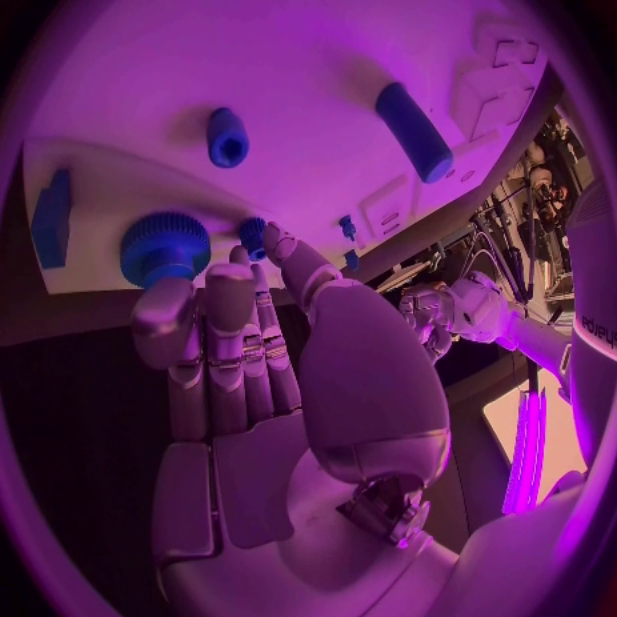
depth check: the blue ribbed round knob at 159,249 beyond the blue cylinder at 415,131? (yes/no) yes
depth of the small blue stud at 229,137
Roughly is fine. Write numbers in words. four centimetres
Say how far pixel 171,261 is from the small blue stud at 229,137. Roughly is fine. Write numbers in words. seven centimetres
